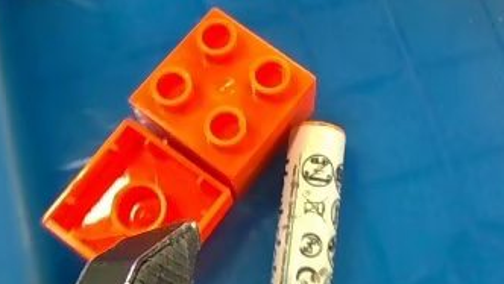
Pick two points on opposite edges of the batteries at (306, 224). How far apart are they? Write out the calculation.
True span ≈ 1.4 cm
Opposite edges: (278, 222), (337, 228)
Span in the image = √((337 - 278)² + (228 - 222)²) = 59 px
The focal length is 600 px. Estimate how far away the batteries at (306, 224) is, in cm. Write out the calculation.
Distance = focal length · true span / span in the image = 600 · 1.4 / 59 = 14.2 cm
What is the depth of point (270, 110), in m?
0.14
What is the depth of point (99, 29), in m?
0.16
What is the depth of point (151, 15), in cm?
16.3
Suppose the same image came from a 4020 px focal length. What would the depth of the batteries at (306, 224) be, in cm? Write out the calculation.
Distance = focal length · true span / span in the image = 4020 · 1.4 / 59 = 95.4 cm
